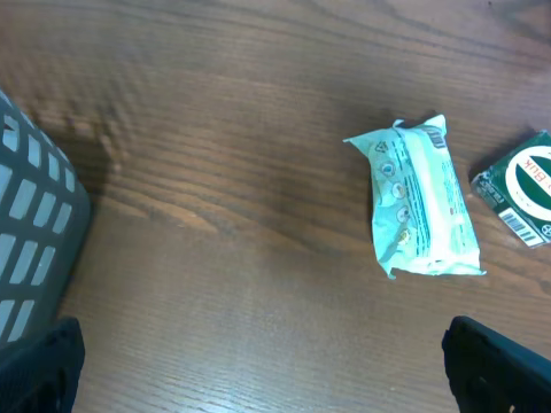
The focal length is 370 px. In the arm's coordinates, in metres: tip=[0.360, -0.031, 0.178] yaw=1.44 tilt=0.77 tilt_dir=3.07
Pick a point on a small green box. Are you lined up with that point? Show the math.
Small green box: at (540, 188)
Where the gripper would land if lowered straight down: (275, 331)
Offset right in the image: about 0.188 m
Offset up in the image: about 0.096 m
Image right, in the arm's axes = (cos(yaw), sin(yaw)) = (cos(1.44), sin(1.44)) = (0.130, 0.991)
Image up, in the arm's axes = (-sin(yaw), cos(yaw)) = (-0.991, 0.130)
Move = offset right * image right + offset up * image up = 0.188 * (0.130, 0.991) + 0.096 * (-0.991, 0.130) = (-0.071, 0.199) m
New position = tip + move = (0.360, -0.031) + (-0.071, 0.199) = (0.289, 0.168) m
Length of the move = sqrt((-0.071)^2 + 0.199^2) = 0.211 m
Lined up (within 0.02 m)? 0.211 >= 0.02, so no
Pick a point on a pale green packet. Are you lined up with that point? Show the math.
Pale green packet: at (425, 242)
Where the gripper would land if lowered straight down: (275, 331)
Offset right in the image: about 0.101 m
Offset up in the image: about 0.058 m
Image right, in the arm's axes = (cos(yaw), sin(yaw)) = (cos(1.44), sin(1.44)) = (0.130, 0.991)
Image up, in the arm's axes = (-sin(yaw), cos(yaw)) = (-0.991, 0.130)
Move = offset right * image right + offset up * image up = 0.101 * (0.130, 0.991) + 0.058 * (-0.991, 0.130) = (-0.044, 0.108) m
New position = tip + move = (0.360, -0.031) + (-0.044, 0.108) = (0.316, 0.077) m
Length of the move = sqrt((-0.044)^2 + 0.108^2) = 0.117 m
Lined up (within 0.02 m)? 0.117 >= 0.02, so no
